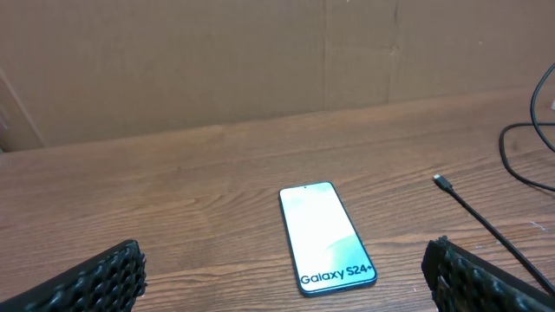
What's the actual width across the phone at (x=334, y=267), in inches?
roughly 2.9 in
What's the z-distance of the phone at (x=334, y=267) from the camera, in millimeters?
roughly 274 mm
